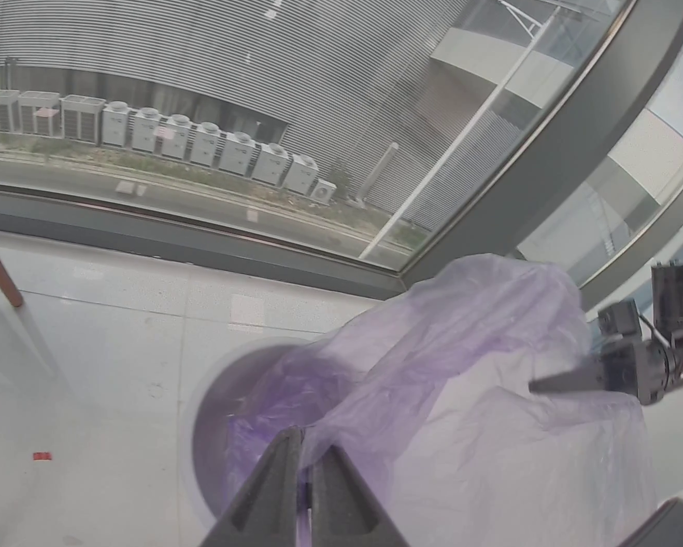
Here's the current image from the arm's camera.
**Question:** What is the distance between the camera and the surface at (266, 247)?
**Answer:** 63.0 centimeters.

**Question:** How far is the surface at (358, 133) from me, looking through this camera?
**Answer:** 50.7 centimeters.

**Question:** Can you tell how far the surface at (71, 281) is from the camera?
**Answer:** 34.8 centimeters.

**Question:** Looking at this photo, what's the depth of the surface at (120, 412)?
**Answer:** 28.9 centimeters.

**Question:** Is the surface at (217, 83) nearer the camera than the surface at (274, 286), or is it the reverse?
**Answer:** The surface at (217, 83).

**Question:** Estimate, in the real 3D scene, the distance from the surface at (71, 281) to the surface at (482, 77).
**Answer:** 90.6 centimeters.

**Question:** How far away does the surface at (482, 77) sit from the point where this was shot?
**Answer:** 46.9 centimeters.

